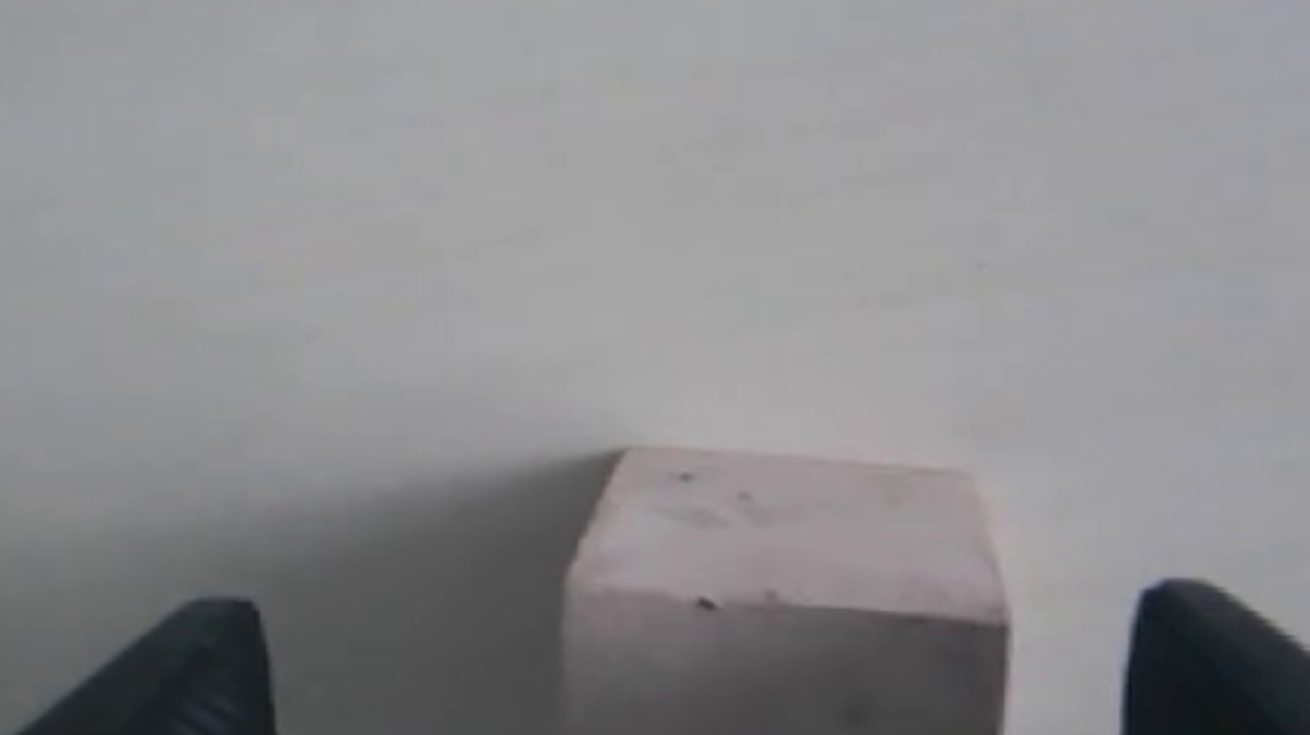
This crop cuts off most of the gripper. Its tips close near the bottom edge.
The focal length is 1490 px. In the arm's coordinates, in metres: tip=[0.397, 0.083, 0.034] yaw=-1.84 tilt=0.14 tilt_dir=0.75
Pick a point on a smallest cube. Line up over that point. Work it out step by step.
Smallest cube: pixel (779, 724)
Spot straight below the gripper: (715, 615)
Offset right in the image ≈ 0.006 m
Offset up in the image ≈ -0.009 m
Image right, in the arm's axes = (cos(yaw), sin(yaw)) = (cos(-1.84), sin(-1.84)) = (-0.266, -0.964)
Image up, in the arm's axes = (-sin(yaw), cos(yaw)) = (0.964, -0.266)
Move = offset right · image right + offset up · image up = 0.006 · (-0.266, -0.964) + (-0.009) · (0.964, -0.266) = (-0.010, -0.003) m
Target = tip + move = (0.397, 0.083) + (-0.010, -0.003) = (0.387, 0.080) m
Distance to move = √((-0.010)² + (-0.003)²) = 0.010 m
Lined up before the move (within 0.02 m)? 0.010 < 0.02, so yes
